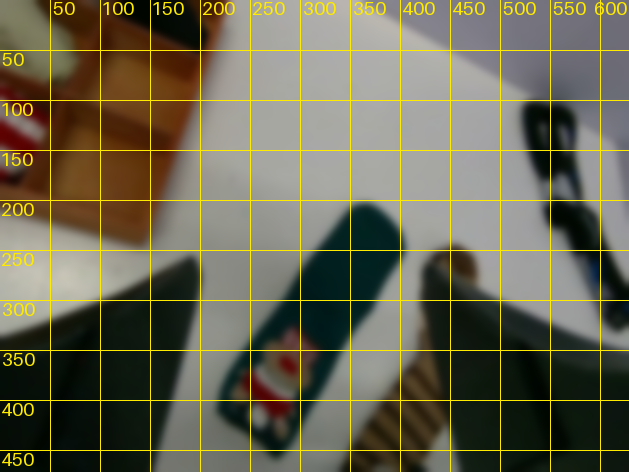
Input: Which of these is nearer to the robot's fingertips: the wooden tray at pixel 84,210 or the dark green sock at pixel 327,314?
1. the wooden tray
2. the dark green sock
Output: 1.
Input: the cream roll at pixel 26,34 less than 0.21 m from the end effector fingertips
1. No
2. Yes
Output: 1.
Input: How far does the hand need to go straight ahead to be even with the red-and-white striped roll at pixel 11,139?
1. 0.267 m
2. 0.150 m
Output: 2.
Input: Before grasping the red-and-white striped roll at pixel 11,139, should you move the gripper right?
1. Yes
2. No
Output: 2.
